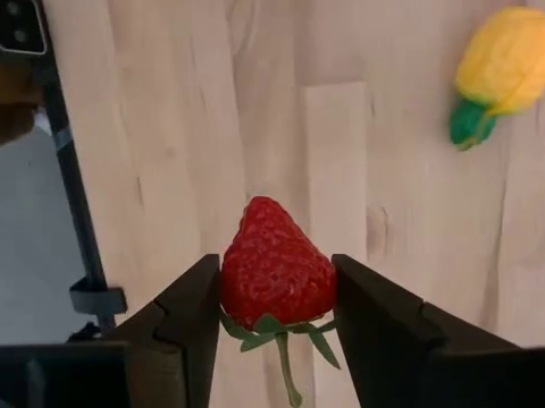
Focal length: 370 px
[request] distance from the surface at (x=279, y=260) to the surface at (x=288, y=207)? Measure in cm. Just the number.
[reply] 20
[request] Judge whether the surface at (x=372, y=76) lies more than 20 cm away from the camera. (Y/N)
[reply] Y
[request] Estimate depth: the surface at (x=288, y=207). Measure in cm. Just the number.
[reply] 29
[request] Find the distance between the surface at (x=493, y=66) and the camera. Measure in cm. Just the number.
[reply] 21
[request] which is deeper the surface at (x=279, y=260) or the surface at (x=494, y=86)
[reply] surface at (x=494, y=86)
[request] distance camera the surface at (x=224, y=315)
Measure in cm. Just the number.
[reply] 9
